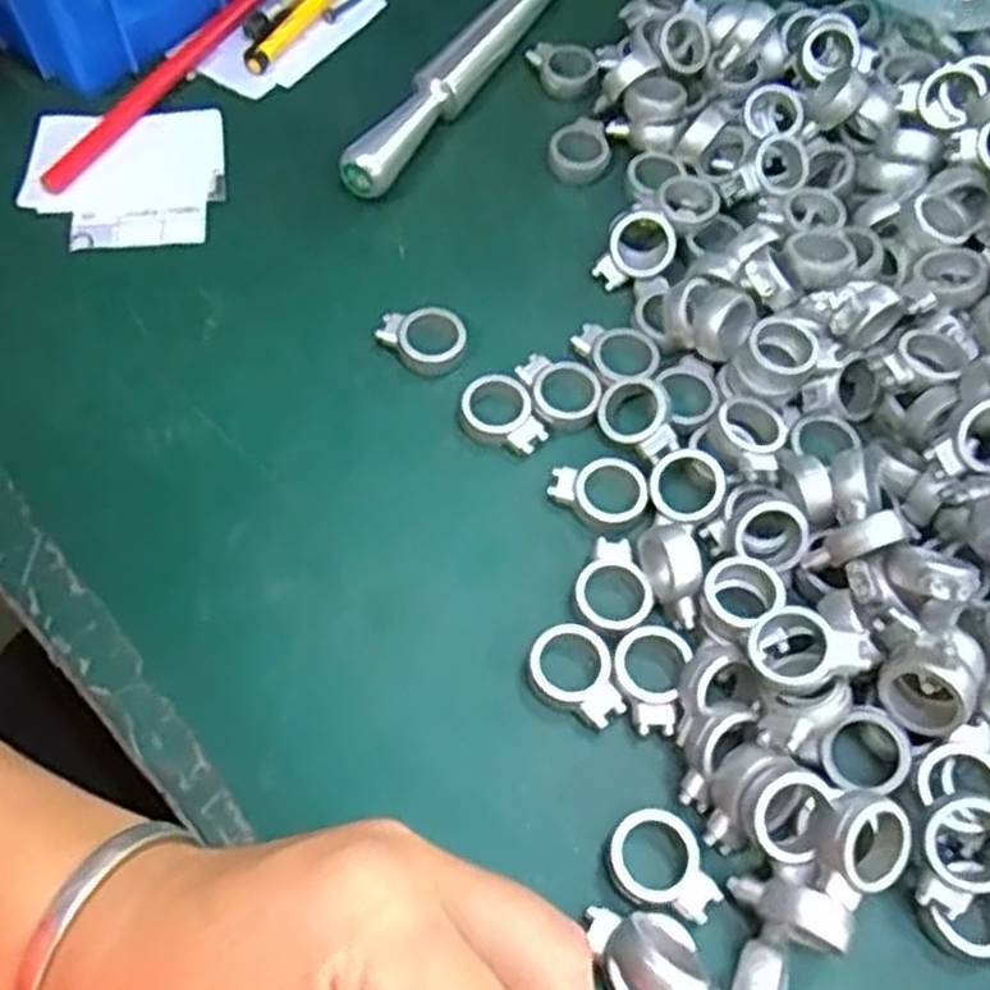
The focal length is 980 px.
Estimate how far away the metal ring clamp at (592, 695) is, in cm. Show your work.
Edge pixels: (587, 626), (587, 724)
Real size ≈ 3.1 cm
Size in the image = 724 − 626 = 98 px
Depth = focal length × real size / size in the image = 980 × 3.1 / 98 = 31.0 cm
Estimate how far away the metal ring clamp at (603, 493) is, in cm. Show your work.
Edge pixels: (546, 491), (648, 491)
Real size ≈ 3.6 cm
Size in the image = 648 − 546 = 102 px
Depth = focal length × real size / size in the image = 980 × 3.6 / 102 = 34.6 cm
